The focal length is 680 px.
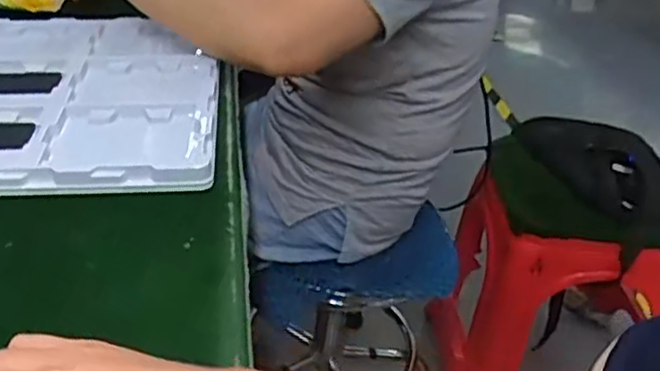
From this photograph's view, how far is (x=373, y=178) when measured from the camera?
870 millimetres

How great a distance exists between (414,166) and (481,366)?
44.4 cm

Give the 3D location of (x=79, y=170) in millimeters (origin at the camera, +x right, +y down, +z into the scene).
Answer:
(-189, -11, 499)

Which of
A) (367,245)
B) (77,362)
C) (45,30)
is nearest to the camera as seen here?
(77,362)

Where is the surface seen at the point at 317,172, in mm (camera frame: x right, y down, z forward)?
(-17, -17, 877)

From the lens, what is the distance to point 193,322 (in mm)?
408

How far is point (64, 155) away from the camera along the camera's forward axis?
519mm

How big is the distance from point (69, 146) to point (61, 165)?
0.032 metres

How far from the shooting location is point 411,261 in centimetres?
95.5

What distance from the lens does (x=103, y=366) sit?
0.294 meters

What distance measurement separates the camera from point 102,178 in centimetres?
50.1

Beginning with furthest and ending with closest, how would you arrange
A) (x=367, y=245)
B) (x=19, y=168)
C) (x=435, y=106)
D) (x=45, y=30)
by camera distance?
(x=367, y=245), (x=435, y=106), (x=45, y=30), (x=19, y=168)

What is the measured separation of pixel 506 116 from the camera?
2.015m

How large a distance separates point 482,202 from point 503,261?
0.153 m

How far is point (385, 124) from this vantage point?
840mm

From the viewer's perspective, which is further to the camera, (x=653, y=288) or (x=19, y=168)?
(x=653, y=288)

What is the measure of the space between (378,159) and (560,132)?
37.3cm

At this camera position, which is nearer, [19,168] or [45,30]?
[19,168]

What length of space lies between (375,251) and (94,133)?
1.575 ft

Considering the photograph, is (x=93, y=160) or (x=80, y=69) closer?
(x=93, y=160)

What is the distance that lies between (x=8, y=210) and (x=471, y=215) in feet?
2.787

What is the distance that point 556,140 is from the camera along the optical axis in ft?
3.534

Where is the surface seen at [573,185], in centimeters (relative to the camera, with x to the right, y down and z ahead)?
(36.1, -0.1, 104.9)
